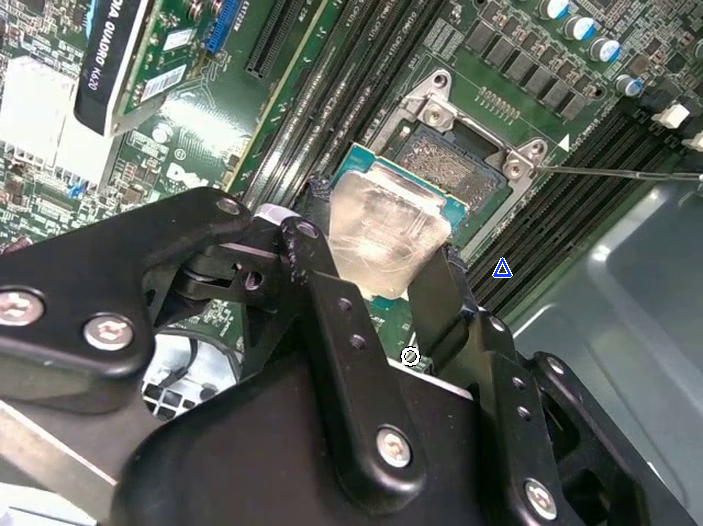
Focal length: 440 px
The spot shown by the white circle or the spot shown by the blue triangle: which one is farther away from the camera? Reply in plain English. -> The spot shown by the white circle is deeper.
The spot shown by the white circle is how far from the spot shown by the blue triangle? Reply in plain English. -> Approximately 8.1 centimetres.
